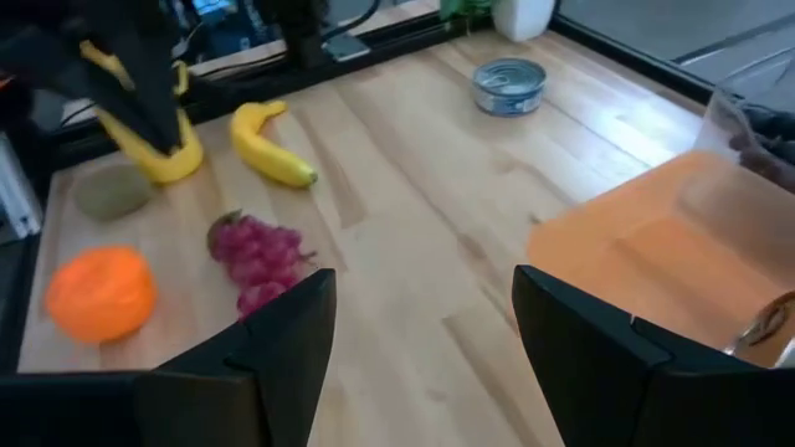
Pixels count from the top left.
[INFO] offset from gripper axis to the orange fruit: left by 22.9 cm, down by 10.0 cm
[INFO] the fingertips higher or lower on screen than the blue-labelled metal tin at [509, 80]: lower
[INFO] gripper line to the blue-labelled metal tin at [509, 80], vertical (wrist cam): up by 4.2 cm
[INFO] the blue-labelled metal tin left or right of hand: right
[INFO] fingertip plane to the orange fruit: 16.5 cm
